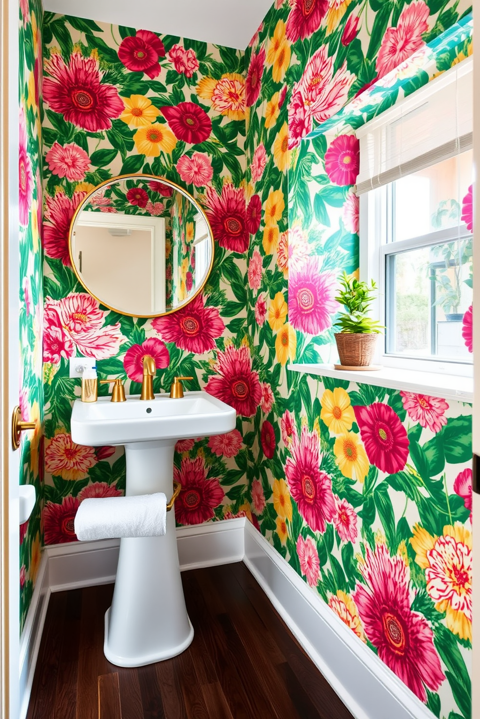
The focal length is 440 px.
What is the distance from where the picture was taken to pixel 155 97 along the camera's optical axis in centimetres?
204

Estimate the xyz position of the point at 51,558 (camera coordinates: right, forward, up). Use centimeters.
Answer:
(-83, 194, -88)

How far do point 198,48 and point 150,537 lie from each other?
220cm

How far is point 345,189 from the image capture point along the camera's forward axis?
5.43 ft

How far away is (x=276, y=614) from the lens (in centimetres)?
178

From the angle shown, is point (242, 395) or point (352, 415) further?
point (242, 395)

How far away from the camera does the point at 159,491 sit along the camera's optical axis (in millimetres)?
1651

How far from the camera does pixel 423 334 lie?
1.43 meters

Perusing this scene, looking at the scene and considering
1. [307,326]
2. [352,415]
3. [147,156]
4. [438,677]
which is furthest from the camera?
[147,156]

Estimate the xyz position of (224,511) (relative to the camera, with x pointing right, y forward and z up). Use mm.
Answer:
(-77, 2209, -768)

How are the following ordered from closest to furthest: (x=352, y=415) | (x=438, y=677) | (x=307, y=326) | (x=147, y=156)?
1. (x=438, y=677)
2. (x=352, y=415)
3. (x=307, y=326)
4. (x=147, y=156)

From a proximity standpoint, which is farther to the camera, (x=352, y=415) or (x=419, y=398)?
(x=352, y=415)

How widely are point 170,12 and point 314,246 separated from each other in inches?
48.4

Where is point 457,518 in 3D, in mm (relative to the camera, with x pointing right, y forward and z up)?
(470, 951, -344)

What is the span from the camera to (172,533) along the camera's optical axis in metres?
1.67

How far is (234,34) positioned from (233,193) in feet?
2.29

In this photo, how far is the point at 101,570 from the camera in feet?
6.61

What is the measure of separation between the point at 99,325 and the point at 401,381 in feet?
4.58

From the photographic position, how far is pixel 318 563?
154cm

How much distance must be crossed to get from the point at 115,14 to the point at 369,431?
204 centimetres

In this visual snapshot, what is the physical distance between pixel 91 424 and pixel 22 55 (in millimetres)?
1137

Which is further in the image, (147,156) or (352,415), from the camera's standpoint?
(147,156)

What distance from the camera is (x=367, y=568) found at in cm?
127
